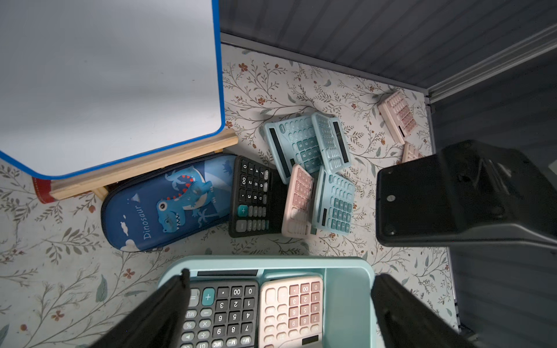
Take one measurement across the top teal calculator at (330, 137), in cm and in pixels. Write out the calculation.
True span ~ 11.5 cm
Endpoints: (325, 115), (339, 170)
Span in the image = sqrt((339 - 325)**2 + (170 - 115)**2) = 57 px
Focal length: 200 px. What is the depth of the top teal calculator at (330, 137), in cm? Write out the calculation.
Depth = focal length * true span / span in the image = 200 * 11.5 / 57 = 40.4 cm
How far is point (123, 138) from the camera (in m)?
0.232
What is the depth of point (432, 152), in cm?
63.3
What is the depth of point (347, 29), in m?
0.438
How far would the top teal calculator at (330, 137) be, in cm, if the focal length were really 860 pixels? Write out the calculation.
Depth = focal length * true span / span in the image = 860 * 11.5 / 57 = 173.5 cm
